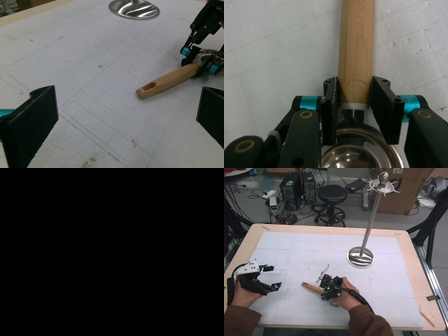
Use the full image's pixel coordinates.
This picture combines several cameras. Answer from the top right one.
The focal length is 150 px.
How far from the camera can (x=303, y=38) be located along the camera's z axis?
0.382 feet

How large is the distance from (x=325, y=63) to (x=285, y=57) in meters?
0.03

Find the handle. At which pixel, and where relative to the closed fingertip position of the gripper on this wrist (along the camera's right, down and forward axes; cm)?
(355,45), offset (0.0, -2.8, -2.7)

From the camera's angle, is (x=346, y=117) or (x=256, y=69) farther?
(x=256, y=69)

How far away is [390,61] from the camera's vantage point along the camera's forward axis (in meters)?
0.11

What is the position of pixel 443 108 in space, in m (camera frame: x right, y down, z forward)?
(0.074, 0.017, 0.103)

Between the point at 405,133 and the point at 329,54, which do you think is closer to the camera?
the point at 405,133

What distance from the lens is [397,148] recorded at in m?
0.09

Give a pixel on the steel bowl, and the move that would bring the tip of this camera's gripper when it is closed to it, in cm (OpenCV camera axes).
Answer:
(358,154), offset (0.1, 3.1, -3.1)

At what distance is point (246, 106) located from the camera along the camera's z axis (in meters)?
0.12

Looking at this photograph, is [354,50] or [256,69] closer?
[354,50]

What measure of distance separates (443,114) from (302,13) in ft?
0.42

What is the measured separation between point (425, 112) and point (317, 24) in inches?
3.70

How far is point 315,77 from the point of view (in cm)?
11.3

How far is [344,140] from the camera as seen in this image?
0.08 m

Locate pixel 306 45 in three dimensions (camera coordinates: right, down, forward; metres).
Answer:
(-0.022, -0.029, 0.116)

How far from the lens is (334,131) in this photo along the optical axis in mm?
68

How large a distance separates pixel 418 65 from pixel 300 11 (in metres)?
0.10

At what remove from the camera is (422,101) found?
72mm
